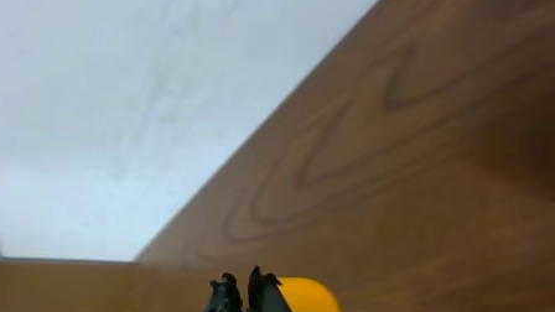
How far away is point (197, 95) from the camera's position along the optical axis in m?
0.448

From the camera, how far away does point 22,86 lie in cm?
40.2

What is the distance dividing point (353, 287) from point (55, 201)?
59.3cm

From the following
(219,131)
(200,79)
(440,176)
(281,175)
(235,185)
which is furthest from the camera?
(235,185)

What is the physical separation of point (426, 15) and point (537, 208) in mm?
157

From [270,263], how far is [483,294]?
0.816 ft

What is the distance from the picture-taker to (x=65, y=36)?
1.129 feet

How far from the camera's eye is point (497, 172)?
0.801 ft

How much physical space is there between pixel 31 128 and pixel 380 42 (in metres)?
0.417

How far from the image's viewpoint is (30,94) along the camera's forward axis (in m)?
0.416

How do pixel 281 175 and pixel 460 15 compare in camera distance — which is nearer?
pixel 460 15

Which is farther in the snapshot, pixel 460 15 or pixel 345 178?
pixel 345 178

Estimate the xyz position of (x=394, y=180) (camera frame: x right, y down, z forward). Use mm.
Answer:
(86, 18, 310)

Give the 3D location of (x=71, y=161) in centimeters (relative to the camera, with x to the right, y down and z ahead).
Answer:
(-30.3, 0.8, 56.0)

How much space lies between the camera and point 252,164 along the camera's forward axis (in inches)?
20.76

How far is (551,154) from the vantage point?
22.1cm

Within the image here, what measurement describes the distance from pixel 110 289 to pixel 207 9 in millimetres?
1012

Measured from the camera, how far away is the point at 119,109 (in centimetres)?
45.5

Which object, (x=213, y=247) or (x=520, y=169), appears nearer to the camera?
(x=520, y=169)

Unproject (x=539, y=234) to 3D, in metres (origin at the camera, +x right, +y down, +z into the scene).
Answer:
(0.134, 0.041, 0.220)

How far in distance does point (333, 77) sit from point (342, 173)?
9.7cm

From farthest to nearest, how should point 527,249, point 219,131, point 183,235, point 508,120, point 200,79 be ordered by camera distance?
point 183,235 → point 219,131 → point 200,79 → point 508,120 → point 527,249

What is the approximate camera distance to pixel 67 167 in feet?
1.903
